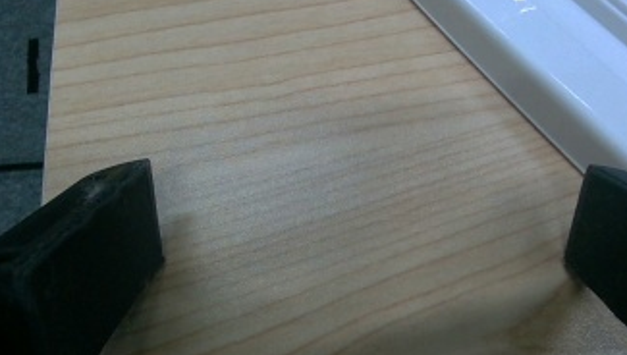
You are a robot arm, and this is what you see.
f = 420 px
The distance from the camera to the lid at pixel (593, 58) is 0.110 m.
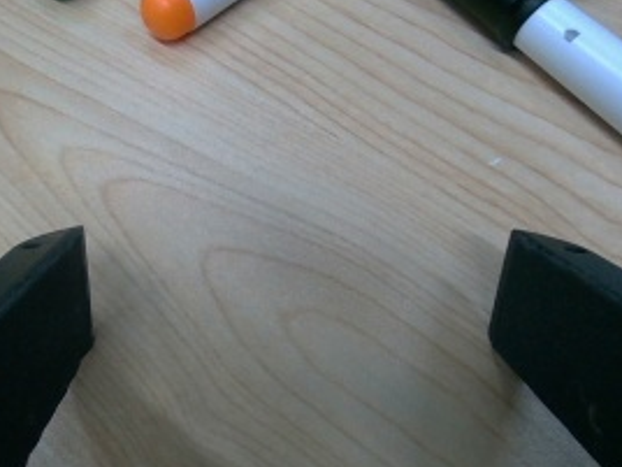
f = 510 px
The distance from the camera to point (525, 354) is 0.087 m.
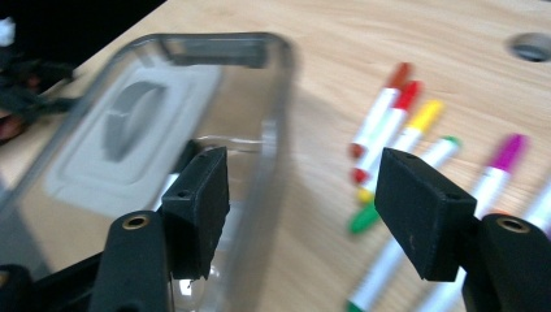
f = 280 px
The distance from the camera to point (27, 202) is 0.198 m.
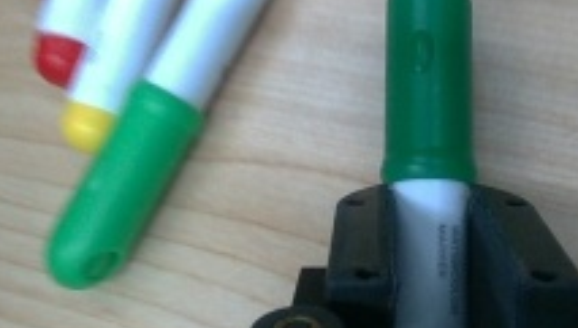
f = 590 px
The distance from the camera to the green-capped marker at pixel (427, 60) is 0.095 m.
